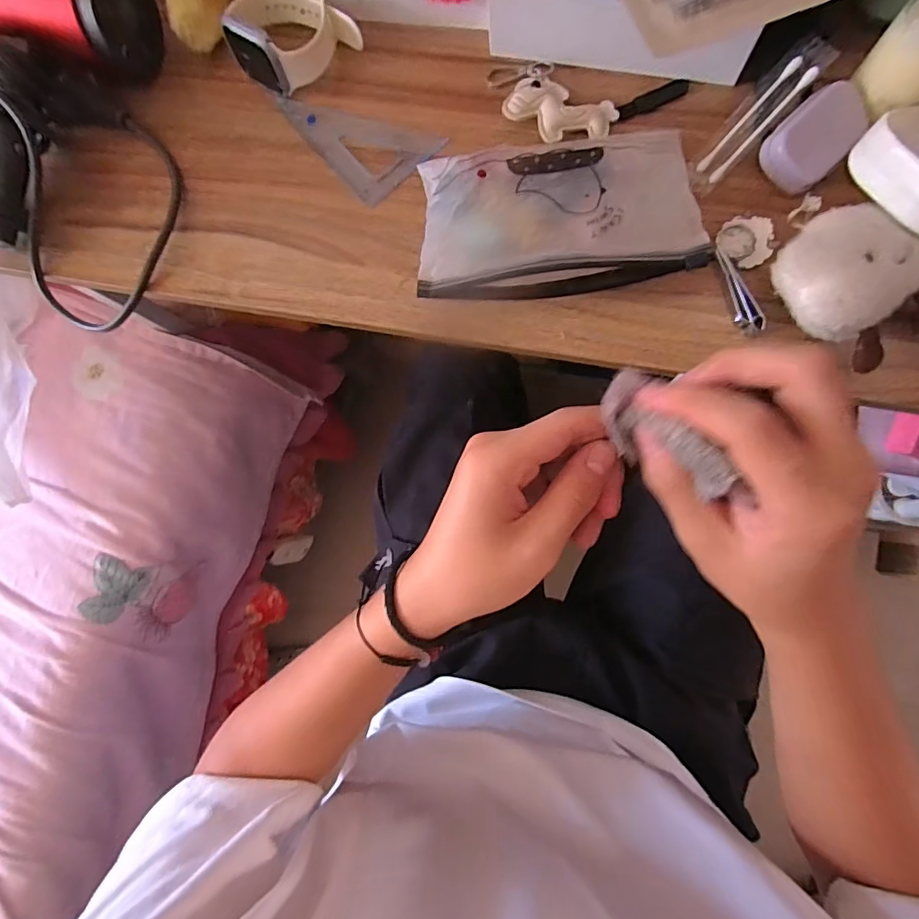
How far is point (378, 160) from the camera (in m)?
0.34
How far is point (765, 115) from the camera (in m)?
0.29
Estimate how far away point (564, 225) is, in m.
0.29
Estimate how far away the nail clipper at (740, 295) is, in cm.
29.3
